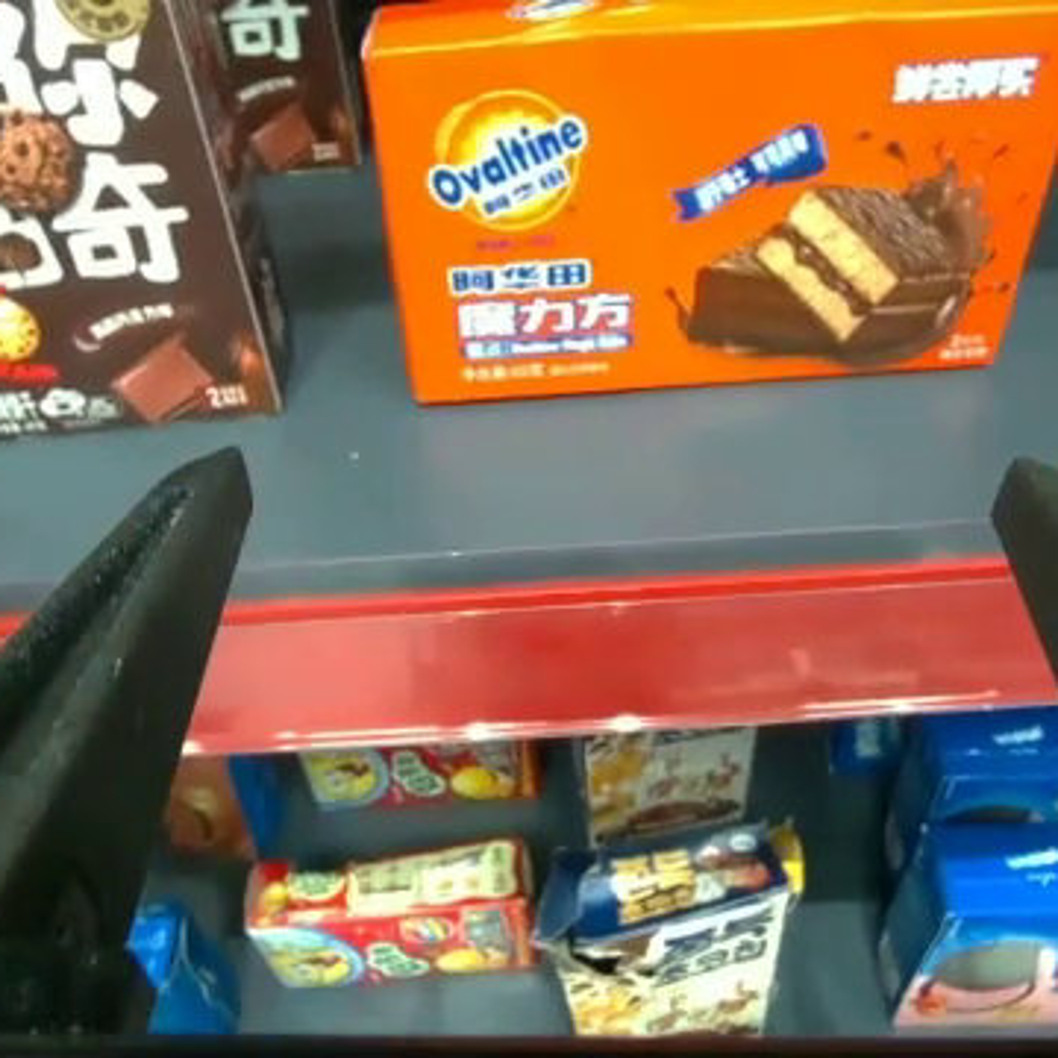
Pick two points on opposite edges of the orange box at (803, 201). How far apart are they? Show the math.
Real size ≈ 17.2 cm
Edges: (386, 201), (1041, 201)
Size in pixels = 1041 − 386 = 655 px
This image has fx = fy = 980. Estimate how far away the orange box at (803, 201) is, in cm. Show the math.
Depth = focal length × real size / size in pixels = 980 × 17.2 / 655 = 25.7 cm
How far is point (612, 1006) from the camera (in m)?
0.447
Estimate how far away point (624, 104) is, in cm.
23.2
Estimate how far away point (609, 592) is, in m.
0.236
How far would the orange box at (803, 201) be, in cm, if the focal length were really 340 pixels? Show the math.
Depth = focal length × real size / size in pixels = 340 × 17.2 / 655 = 8.9 cm
